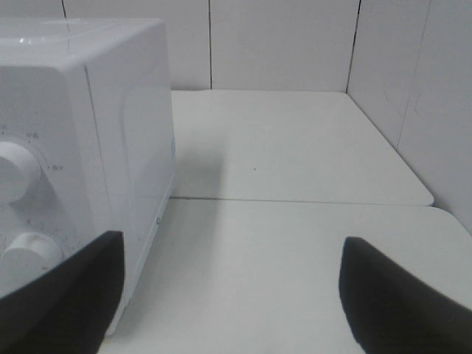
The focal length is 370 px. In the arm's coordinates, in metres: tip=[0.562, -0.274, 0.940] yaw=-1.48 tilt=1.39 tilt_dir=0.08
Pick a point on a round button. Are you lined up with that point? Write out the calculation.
Round button: pixel (20, 169)
Going straight down, the gripper lands: below the image
Offset right in the image ≈ -0.130 m
Offset up in the image ≈ 0.111 m
Image right, in the arm's axes = (cos(yaw), sin(yaw)) = (cos(-1.48), sin(-1.48)) = (0.091, -0.996)
Image up, in the arm's axes = (-sin(yaw), cos(yaw)) = (0.996, 0.091)
Move = offset right · image right + offset up · image up = -0.130 · (0.091, -0.996) + 0.111 · (0.996, 0.091) = (0.099, 0.140) m
New position = tip + move = (0.562, -0.274) + (0.099, 0.140) = (0.661, -0.134) m
Length of the move = √(0.099² + 0.140²) = 0.171 m
Lined up (within 0.02 m)? 0.171 ≥ 0.02, so no
